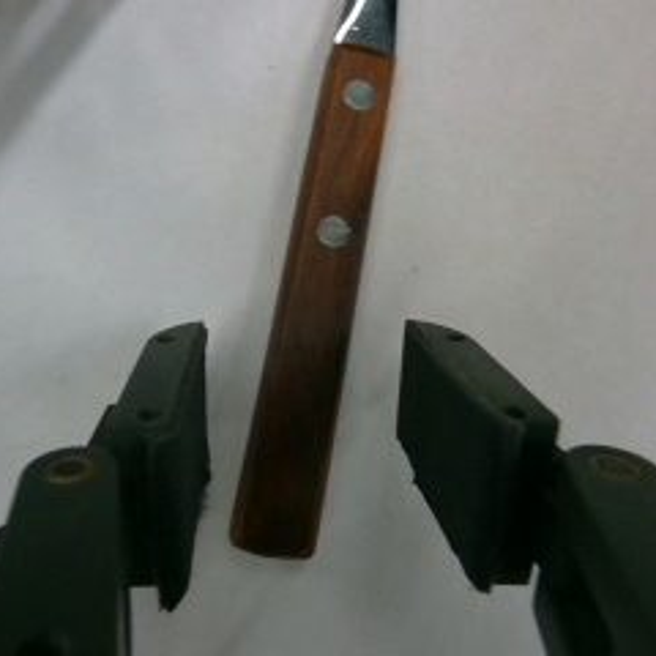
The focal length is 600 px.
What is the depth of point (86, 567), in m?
0.052
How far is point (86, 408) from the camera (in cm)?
11.9
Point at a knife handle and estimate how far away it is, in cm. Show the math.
Location: (299, 397)
Edge pixels: (270, 553), (359, 49)
Size in the image = sqrt((359 - 270)^2 + (553 - 49)^2) = 512 px
Physical size: about 10.1 cm
Distance = focal length * physical size / size in the image = 600 * 10.1 / 512 = 11.8 cm
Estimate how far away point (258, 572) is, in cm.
11.9
